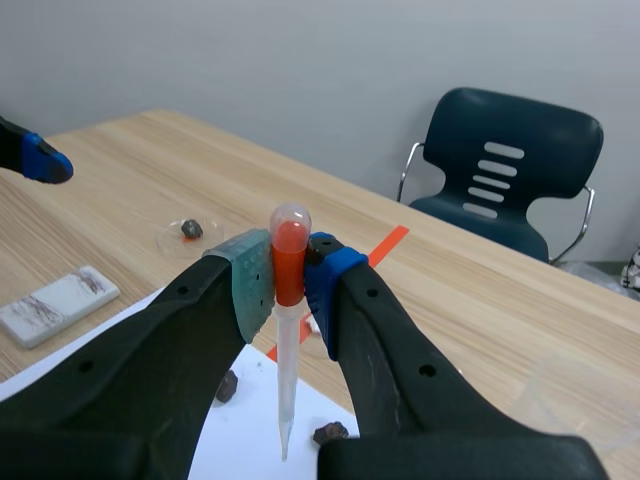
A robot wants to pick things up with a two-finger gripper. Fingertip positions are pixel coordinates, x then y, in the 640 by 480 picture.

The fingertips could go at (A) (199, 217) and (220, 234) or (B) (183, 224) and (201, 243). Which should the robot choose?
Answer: B

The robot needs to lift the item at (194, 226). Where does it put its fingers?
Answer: [[175, 234], [209, 232]]

